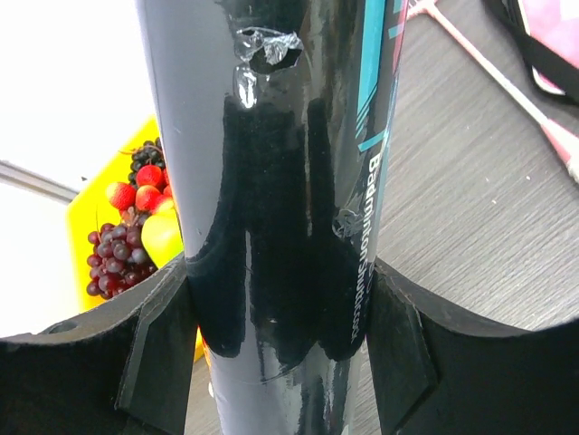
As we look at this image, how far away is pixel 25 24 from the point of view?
51.4cm

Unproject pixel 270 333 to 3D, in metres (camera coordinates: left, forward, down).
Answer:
(0.006, 0.103, 0.033)

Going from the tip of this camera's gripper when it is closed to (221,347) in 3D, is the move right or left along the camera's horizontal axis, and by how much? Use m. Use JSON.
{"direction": "left", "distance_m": 0.019}

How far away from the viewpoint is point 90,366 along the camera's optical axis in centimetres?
6.1

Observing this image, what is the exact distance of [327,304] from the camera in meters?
0.10

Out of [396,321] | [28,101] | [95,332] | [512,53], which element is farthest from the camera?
[28,101]

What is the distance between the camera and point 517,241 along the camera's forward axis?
30.3cm

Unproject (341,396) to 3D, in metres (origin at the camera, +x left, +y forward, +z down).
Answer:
(-0.019, 0.130, 0.065)

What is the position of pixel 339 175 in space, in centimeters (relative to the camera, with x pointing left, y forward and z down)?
(-1.1, 8.2, -1.0)

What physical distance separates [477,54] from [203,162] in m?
0.39

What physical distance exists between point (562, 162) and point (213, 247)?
1.105ft

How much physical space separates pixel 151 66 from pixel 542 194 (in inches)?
13.30

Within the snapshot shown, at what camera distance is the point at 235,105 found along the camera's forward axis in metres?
0.07

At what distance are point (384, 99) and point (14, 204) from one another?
2.405ft

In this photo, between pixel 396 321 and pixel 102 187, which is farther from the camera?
pixel 102 187

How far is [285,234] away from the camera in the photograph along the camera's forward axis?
86 mm

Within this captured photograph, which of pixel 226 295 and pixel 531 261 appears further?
pixel 531 261

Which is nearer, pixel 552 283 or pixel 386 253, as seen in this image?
pixel 552 283

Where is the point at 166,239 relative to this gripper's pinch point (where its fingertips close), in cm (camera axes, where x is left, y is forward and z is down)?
(14.2, 26.4, 0.5)

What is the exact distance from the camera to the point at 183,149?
3.24 inches

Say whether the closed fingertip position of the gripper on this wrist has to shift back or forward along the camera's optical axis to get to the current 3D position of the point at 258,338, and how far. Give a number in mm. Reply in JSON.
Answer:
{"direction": "back", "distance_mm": 45}

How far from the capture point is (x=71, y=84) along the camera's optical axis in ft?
1.95

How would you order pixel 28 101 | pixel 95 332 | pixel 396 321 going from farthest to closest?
pixel 28 101, pixel 396 321, pixel 95 332

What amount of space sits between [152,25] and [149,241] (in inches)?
14.79

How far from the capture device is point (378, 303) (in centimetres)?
11.3

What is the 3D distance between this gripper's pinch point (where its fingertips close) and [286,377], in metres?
0.05
